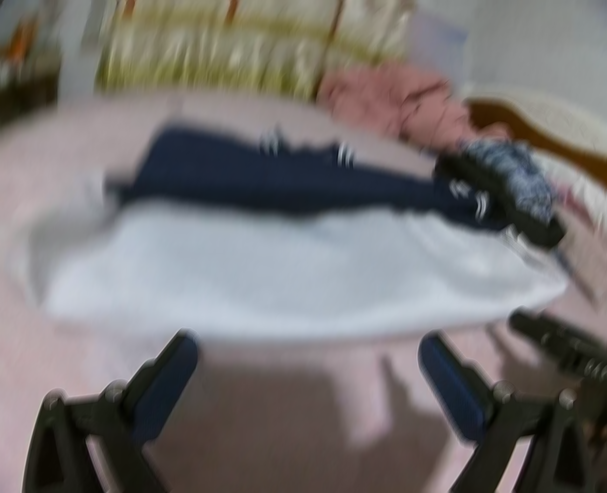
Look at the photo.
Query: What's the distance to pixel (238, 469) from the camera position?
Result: Around 79 millimetres
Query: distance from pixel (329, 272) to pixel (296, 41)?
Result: Around 1234 millimetres
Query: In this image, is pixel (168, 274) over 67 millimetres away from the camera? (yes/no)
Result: Yes
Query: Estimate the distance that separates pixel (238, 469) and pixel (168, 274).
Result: Around 112 millimetres
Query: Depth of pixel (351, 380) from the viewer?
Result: Around 130 millimetres
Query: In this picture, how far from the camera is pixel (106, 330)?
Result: Around 111 millimetres
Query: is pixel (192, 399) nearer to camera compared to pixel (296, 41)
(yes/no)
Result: Yes
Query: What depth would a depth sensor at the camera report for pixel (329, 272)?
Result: Around 179 millimetres
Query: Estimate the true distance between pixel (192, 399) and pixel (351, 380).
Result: Around 84 millimetres
